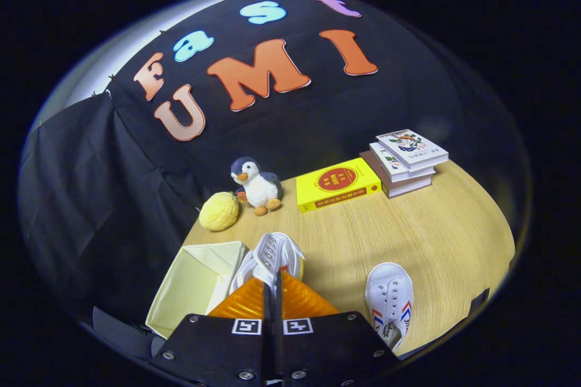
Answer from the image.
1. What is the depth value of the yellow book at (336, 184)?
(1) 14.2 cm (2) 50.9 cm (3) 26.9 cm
2
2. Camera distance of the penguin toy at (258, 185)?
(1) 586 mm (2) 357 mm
1
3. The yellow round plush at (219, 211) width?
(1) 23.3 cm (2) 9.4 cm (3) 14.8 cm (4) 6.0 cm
3
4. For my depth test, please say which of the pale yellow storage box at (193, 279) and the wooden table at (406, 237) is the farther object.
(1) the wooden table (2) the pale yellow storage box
2
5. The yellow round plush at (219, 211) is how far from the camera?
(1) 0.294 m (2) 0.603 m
2
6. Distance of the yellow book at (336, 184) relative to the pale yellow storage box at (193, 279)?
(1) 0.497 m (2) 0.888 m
1
